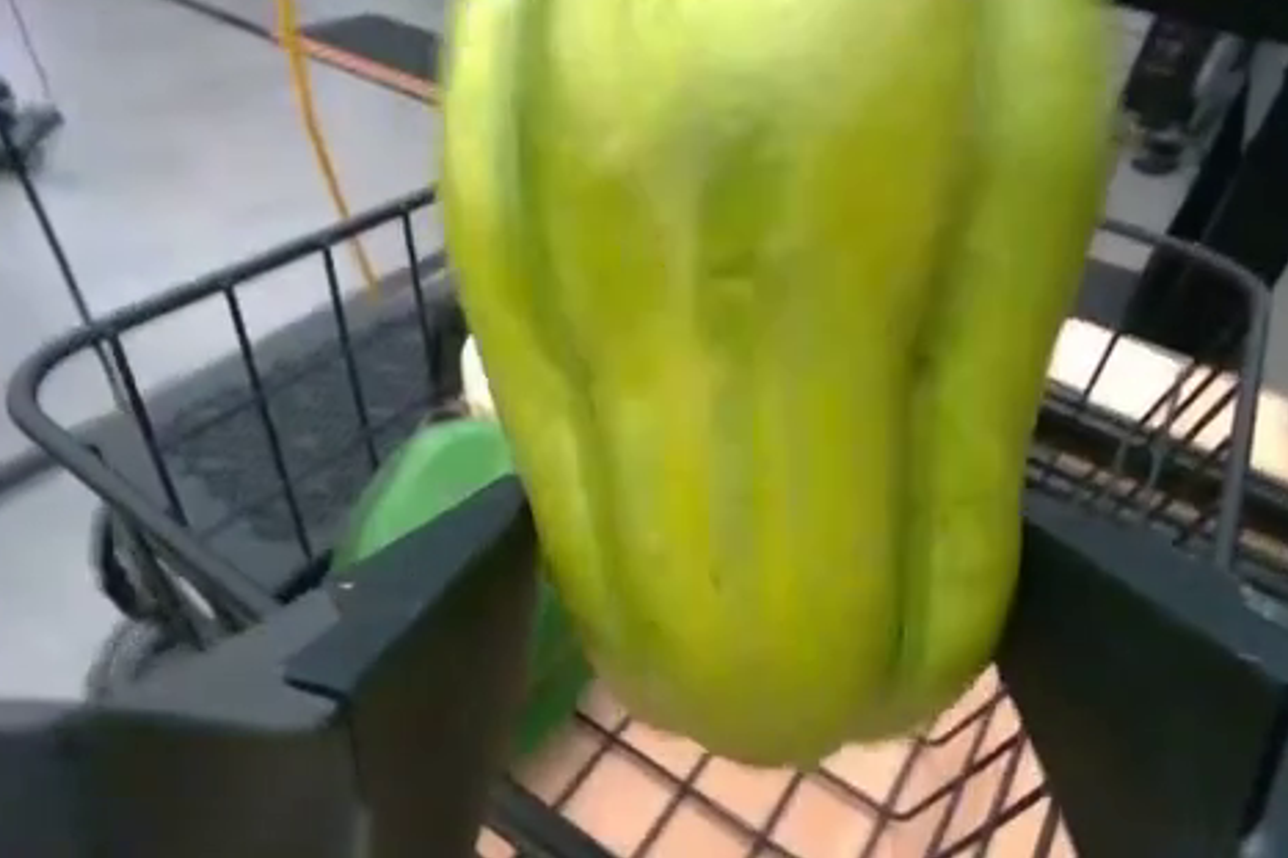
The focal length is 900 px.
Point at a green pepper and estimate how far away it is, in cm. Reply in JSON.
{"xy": [779, 285], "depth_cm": 6.9}
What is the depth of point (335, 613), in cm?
7.2
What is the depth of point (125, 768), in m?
0.041
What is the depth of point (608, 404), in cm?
7.8
